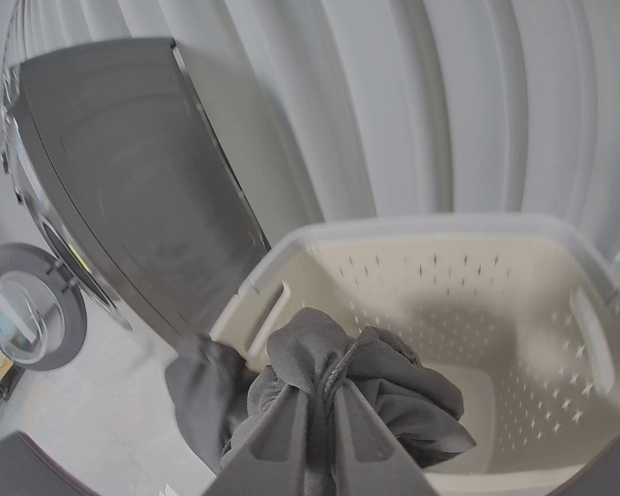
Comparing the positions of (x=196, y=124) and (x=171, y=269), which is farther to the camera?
(x=196, y=124)

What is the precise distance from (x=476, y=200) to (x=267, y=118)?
21.26 inches

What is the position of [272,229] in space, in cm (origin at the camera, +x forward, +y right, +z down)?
(65.5, -11.2, -5.7)

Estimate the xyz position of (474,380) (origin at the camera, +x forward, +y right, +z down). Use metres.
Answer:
(0.332, 0.333, 0.264)

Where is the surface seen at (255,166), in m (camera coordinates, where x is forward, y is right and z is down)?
(0.560, -0.145, -0.217)

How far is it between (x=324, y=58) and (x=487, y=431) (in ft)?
2.642

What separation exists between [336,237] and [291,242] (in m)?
0.066

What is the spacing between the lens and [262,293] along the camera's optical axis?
0.281m

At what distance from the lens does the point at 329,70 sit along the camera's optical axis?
40.2 centimetres

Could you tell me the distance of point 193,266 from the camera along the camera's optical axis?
436mm

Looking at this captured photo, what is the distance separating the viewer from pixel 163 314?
0.363 metres

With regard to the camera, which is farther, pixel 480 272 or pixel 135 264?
pixel 135 264

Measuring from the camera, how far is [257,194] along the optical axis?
0.596m

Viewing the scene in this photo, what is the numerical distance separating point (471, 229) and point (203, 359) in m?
0.304

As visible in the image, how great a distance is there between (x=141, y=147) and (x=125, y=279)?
0.812 ft

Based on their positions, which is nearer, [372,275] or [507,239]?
[507,239]

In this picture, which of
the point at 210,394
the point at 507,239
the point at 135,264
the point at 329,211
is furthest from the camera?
the point at 329,211

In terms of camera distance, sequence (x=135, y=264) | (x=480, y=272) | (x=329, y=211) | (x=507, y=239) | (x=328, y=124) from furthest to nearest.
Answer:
(x=329, y=211) → (x=328, y=124) → (x=135, y=264) → (x=480, y=272) → (x=507, y=239)

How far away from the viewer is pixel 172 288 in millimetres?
388

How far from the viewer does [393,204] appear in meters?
0.533

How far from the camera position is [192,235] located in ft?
1.447

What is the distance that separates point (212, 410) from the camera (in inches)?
4.86

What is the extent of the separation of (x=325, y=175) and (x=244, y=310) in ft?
1.228
